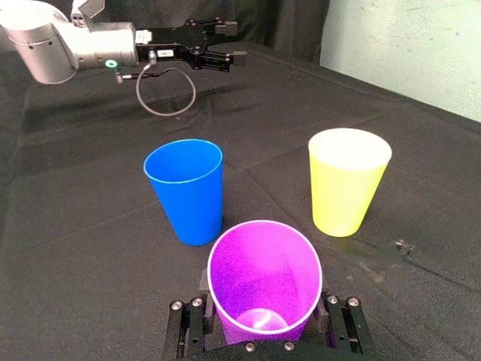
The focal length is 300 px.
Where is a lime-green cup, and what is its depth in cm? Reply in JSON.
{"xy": [347, 181], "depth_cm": 21.8}
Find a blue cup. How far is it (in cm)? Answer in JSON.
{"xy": [186, 192], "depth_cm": 22.0}
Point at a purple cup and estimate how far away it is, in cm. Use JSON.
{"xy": [264, 279], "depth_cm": 18.9}
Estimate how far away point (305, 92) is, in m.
0.543
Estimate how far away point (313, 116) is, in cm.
46.6
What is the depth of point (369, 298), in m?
0.221
